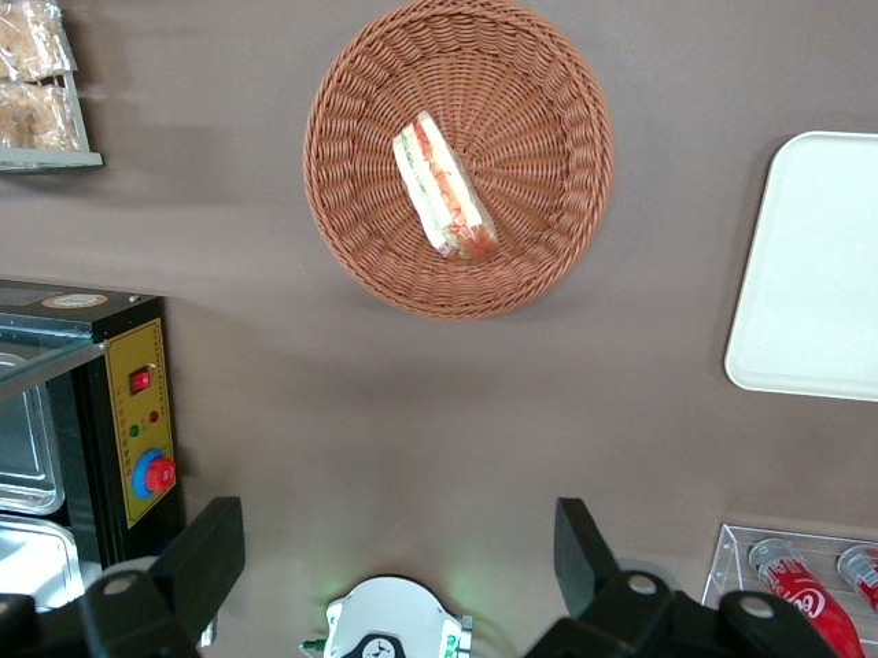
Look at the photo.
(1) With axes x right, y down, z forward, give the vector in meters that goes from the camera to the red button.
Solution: [-0.342, 0.050, 0.599]
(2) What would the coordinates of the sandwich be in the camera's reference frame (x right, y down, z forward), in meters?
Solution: [0.001, -0.130, 0.468]
